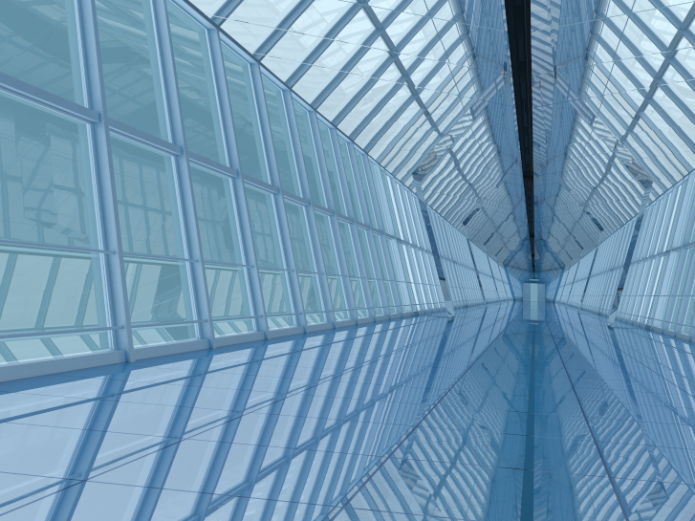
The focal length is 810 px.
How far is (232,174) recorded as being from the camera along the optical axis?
11.9 meters

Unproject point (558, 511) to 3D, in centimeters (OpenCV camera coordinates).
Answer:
(79, 89, 335)

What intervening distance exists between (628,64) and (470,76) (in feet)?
7.16

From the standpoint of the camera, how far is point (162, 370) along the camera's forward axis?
7417 mm

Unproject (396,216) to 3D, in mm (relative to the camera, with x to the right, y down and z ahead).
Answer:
(1537, -1379, 26247)

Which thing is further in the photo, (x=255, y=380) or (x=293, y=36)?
(x=293, y=36)

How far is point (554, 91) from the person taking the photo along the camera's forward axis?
455 inches

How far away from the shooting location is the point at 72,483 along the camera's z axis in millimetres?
3461

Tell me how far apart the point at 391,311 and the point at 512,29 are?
2655 cm

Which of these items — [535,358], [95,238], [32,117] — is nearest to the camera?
[535,358]

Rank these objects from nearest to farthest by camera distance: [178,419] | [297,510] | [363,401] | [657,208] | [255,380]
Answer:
[297,510] < [178,419] < [363,401] < [255,380] < [657,208]

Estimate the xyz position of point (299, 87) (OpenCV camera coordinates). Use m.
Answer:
(-0.96, -3.31, 15.70)

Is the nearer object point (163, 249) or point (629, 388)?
point (629, 388)

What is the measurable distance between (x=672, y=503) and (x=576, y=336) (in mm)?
14625

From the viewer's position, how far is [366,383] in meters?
7.18

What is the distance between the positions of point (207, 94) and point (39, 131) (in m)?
10.9

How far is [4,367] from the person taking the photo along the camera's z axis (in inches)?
246

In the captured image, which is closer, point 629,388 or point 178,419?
point 178,419

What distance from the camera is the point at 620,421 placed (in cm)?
577

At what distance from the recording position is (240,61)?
35.7 meters

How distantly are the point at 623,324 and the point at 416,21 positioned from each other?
58.1ft

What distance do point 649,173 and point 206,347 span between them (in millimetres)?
16638

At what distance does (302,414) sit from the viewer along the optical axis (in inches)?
213
